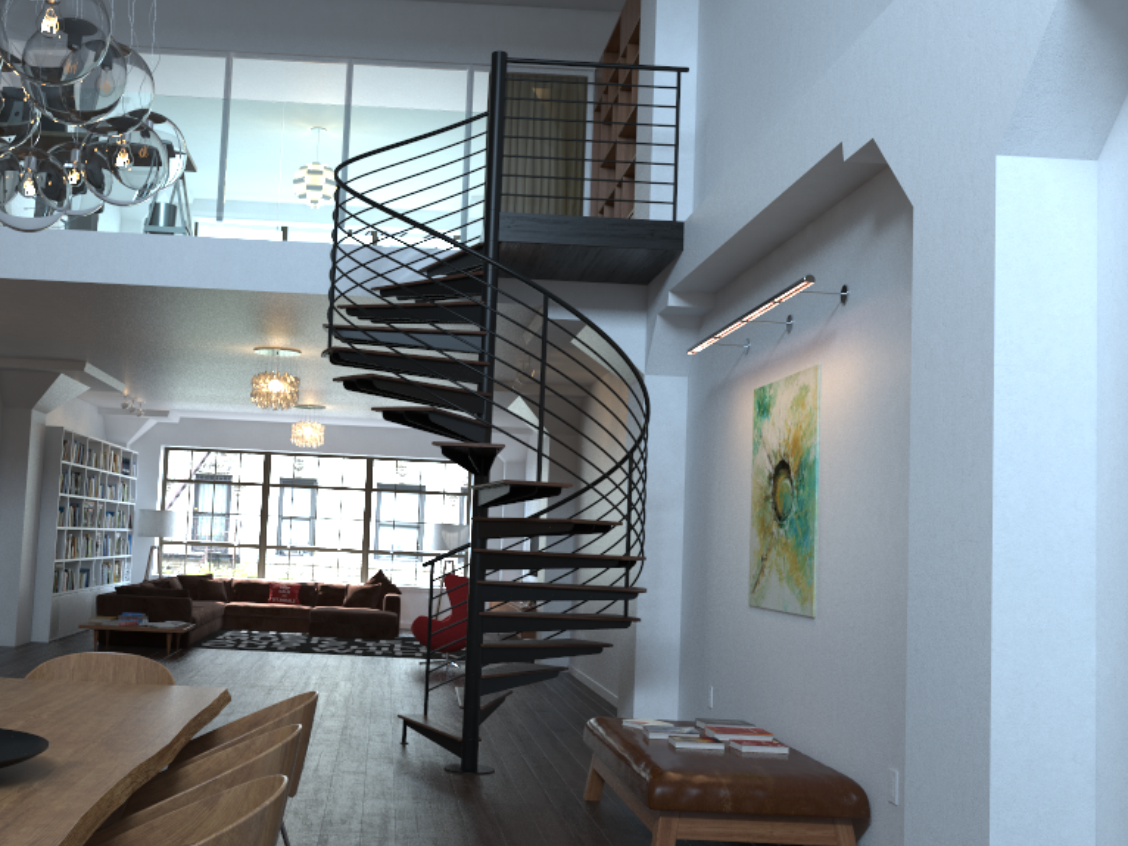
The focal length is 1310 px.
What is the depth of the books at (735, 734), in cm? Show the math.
Edges: (703, 733), (772, 735)
True span: about 33.3 cm
Span in pixels = sqrt((772 - 703)^2 + (735 - 733)^2) = 69 px
Depth = focal length * true span / span in pixels = 1310 * 33.3 / 69 = 632.2 cm
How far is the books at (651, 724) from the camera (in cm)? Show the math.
Edges: (622, 723), (673, 725)
True span: about 26.0 cm
Span in pixels = sqrt((673 - 622)^2 + (725 - 723)^2) = 51 px
Depth = focal length * true span / span in pixels = 1310 * 26.0 / 51 = 667.8 cm
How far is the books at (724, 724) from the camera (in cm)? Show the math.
Edges: (694, 723), (755, 727)
True span: about 31.3 cm
Span in pixels = sqrt((755 - 694)^2 + (727 - 723)^2) = 61 px
Depth = focal length * true span / span in pixels = 1310 * 31.3 / 61 = 672.2 cm
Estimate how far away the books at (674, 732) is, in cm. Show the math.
Edges: (641, 733), (699, 733)
True span: about 27.7 cm
Span in pixels = 699 - 641 = 58 px
Depth = focal length * true span / span in pixels = 1310 * 27.7 / 58 = 625.6 cm
